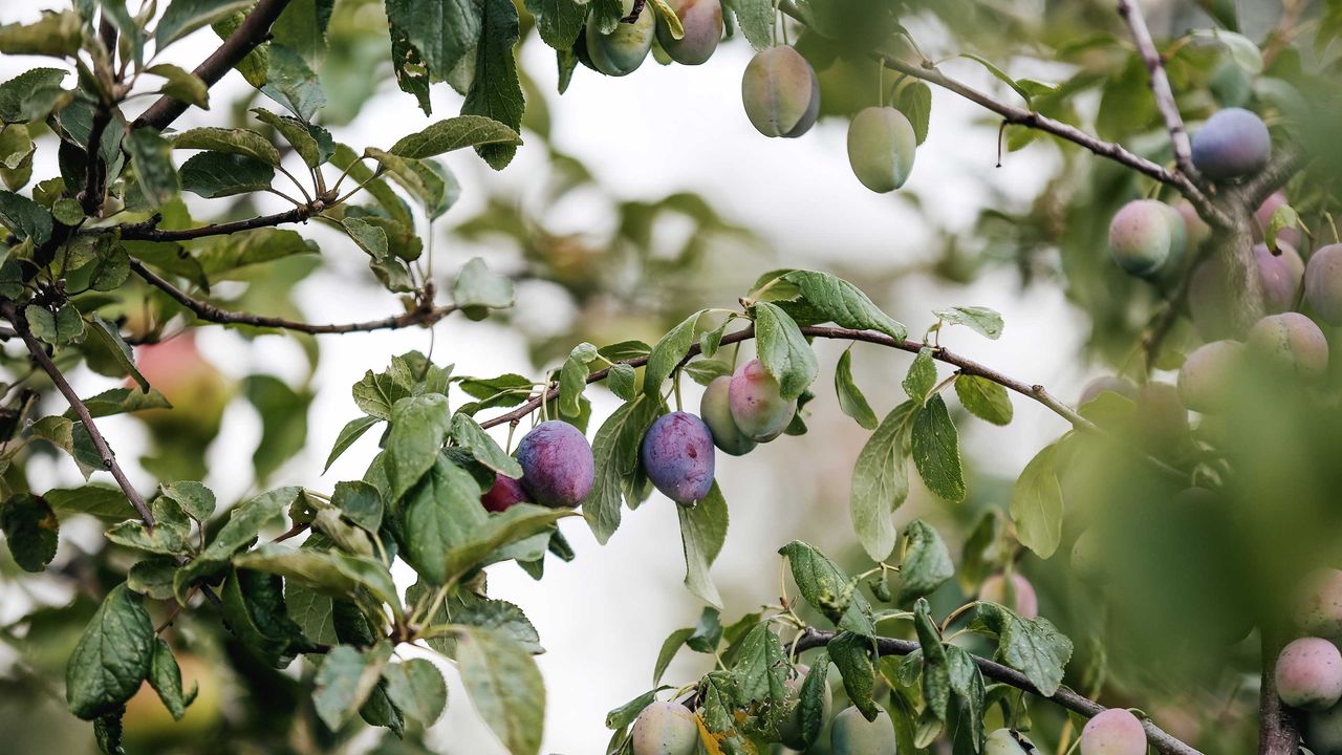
(1) From end to end, how long is the green leaf at pixel 882,482?
Solution: I'd put the green leaf at pixel 882,482 at 0.068 m.
(2) the unripe green plum at pixel 781,93, width
Solution: Around 0.035 m across.
(3) How wide is the plum at pixel 679,457 from the gripper's point of view?
Solution: roughly 0.029 m
(4) How far back from the lens is the plum at pixel 679,457?
Solution: 0.766 m or so.
